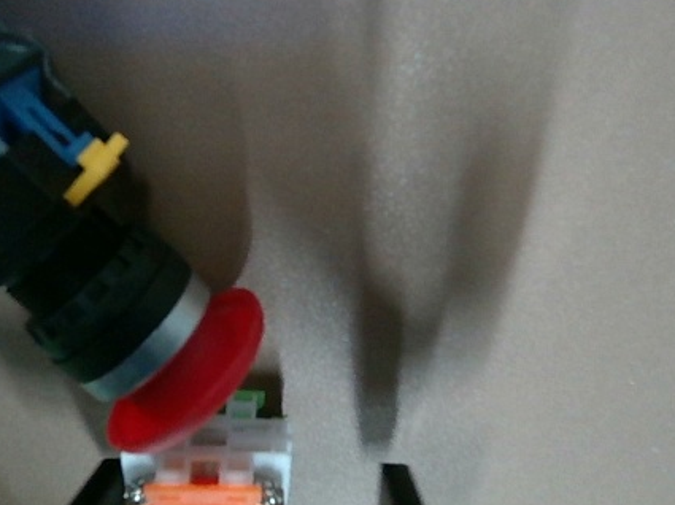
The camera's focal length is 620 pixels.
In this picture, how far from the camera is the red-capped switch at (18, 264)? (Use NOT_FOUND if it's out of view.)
about 86 mm

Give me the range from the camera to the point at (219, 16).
about 101 mm

